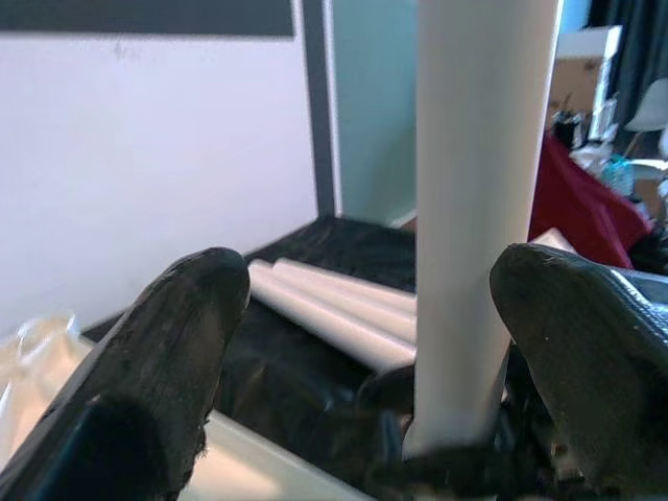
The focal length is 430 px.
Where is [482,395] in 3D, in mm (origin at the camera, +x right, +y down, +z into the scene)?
(42, 43, 125)

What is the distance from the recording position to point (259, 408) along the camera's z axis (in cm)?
39.1

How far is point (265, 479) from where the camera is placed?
30.0cm

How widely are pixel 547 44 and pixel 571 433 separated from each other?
0.078 m

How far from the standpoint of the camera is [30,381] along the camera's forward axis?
0.399 meters

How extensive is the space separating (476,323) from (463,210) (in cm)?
3.2

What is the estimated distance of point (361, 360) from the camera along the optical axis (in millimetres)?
429

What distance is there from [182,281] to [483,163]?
7.0 centimetres

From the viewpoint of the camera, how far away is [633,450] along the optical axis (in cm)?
6.2

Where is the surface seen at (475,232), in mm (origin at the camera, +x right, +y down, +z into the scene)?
(33, -4, 104)

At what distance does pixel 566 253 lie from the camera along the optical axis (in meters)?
0.083

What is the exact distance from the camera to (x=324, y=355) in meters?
0.460

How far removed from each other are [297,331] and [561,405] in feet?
1.463

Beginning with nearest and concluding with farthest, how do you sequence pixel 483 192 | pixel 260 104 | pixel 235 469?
pixel 483 192 < pixel 235 469 < pixel 260 104

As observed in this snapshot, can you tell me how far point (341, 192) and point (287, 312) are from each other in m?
0.559

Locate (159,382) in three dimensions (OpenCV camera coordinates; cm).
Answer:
(-2.6, 1.9, 6.1)

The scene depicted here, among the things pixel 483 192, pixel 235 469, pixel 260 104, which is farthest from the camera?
pixel 260 104

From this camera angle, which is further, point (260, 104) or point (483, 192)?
point (260, 104)

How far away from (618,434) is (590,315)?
1.8 centimetres

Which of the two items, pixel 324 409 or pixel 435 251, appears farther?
pixel 324 409

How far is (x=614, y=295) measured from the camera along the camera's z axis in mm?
65

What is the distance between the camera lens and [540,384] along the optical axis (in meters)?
0.085

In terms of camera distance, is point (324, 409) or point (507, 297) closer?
point (507, 297)
